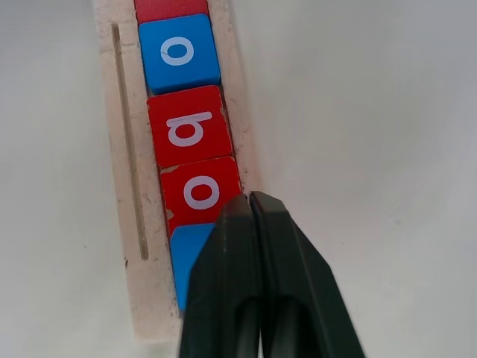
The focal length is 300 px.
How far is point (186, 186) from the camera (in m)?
0.108
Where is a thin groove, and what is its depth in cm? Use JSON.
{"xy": [116, 37], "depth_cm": 12.6}
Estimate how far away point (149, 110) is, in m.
0.112
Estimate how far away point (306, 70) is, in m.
0.142
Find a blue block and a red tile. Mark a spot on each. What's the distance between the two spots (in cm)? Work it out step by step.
Blue block: at (179, 55), depth: about 11.8 cm
Red tile: at (197, 188), depth: about 10.8 cm
Offset in the image plane: about 5.4 cm
Depth offset = 11.8 - 10.8 = 1.0 cm
Total distance = sqrt(offset in the image plane^2 + depth offset^2) = sqrt(5.4^2 + 1.0^2) = 5.5 cm
